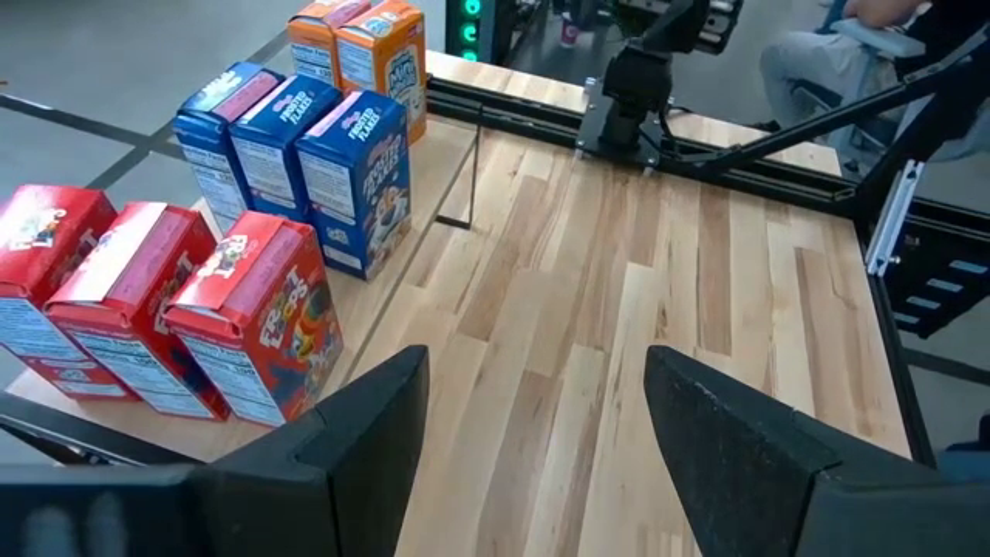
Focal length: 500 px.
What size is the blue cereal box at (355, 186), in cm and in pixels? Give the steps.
Real size ≈ 13.4 cm
Endpoints: (349, 95), (361, 277)
Size in pixels = √((361 - 349)² + (277 - 95)²) = 182 px
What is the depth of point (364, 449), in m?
0.068
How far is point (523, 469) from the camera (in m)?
0.466
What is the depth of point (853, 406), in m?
0.541
